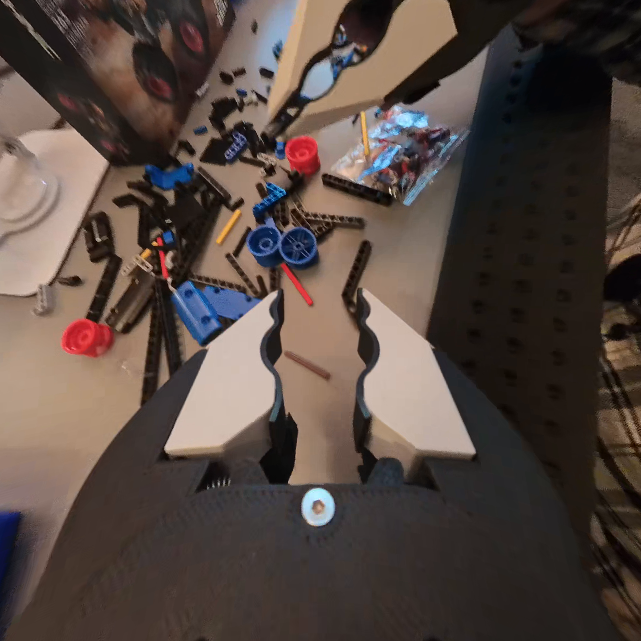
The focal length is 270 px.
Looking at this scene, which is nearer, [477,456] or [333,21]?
[477,456]

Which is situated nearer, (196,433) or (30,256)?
(196,433)

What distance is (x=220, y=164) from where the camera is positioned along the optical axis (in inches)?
11.35

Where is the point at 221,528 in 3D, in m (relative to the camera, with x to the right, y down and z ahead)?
(-0.017, 0.036, 0.046)

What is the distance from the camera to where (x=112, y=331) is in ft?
0.804

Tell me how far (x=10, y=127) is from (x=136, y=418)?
577mm

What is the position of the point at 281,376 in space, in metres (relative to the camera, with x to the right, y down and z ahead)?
(-0.030, 0.043, 0.209)

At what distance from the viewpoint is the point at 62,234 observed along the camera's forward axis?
0.290 m

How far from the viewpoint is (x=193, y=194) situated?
280 millimetres

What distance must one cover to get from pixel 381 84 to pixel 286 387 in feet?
0.640

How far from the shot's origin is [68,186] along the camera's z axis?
312mm

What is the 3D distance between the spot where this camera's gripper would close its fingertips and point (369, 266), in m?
0.090

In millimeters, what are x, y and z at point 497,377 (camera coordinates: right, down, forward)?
(110, 35, 167)

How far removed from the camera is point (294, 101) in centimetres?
15.1

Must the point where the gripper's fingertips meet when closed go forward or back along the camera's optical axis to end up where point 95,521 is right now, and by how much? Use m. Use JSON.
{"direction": "back", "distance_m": 0.101}

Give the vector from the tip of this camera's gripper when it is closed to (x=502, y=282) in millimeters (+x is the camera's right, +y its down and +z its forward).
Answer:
(125, -10, 33)

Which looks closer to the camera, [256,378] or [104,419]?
[256,378]

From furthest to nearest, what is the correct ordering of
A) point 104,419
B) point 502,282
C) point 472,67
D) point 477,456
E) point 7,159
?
point 7,159
point 472,67
point 104,419
point 502,282
point 477,456

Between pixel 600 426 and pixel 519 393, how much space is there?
7.4cm

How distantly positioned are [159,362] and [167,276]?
0.080 metres

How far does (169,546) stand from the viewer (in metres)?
0.044

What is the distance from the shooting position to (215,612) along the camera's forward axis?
0.125 ft

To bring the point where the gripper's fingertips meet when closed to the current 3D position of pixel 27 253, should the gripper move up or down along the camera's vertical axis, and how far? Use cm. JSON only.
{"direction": "up", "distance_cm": 5.7}

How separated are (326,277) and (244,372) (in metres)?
0.158

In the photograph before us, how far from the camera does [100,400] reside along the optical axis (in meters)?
0.227

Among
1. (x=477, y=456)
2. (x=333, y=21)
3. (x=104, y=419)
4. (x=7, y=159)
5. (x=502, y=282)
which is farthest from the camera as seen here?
(x=7, y=159)

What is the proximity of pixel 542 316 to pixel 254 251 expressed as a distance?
8.38 inches
